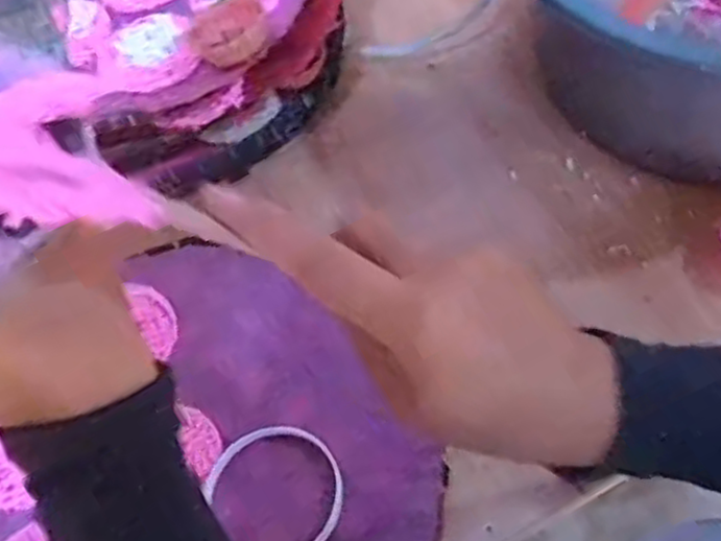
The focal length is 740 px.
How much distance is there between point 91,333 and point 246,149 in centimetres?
36.1

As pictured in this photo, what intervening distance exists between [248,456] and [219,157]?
9.37 inches

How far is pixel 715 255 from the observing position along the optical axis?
52.5 centimetres

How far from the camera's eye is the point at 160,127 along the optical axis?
1.921ft

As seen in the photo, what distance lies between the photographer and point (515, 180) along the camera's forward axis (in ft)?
1.979

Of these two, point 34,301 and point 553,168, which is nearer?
point 34,301

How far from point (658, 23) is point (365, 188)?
0.297 m

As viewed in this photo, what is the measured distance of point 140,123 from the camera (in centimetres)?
57.5

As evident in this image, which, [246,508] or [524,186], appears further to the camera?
[524,186]

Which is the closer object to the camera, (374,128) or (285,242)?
(285,242)

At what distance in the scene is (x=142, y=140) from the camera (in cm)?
58.4

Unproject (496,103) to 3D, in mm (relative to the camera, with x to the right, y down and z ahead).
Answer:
(121, -149, 644)

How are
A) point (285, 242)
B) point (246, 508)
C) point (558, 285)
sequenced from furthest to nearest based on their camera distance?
point (558, 285) > point (246, 508) > point (285, 242)

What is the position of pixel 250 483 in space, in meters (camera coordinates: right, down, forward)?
(-0.068, 0.137, 0.500)

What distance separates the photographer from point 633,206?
56.8 cm

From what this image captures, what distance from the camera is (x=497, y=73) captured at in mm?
658

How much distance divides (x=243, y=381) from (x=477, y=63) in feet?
1.147

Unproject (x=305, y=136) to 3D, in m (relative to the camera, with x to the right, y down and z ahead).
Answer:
(-0.046, -0.117, 0.657)

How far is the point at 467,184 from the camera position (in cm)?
59.6

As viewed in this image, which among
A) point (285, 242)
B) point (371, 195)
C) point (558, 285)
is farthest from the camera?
point (371, 195)

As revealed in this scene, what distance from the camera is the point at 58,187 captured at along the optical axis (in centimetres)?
23.2

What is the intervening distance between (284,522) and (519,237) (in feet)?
0.877

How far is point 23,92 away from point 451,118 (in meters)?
0.442
